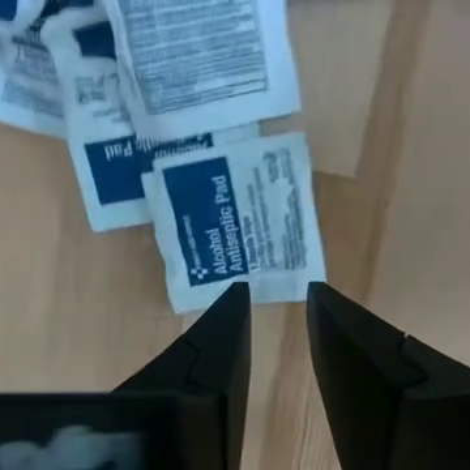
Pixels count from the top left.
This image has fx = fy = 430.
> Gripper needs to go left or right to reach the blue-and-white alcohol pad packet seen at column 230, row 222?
Left.
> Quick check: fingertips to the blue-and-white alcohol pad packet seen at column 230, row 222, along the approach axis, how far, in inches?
Around 1.0 in.
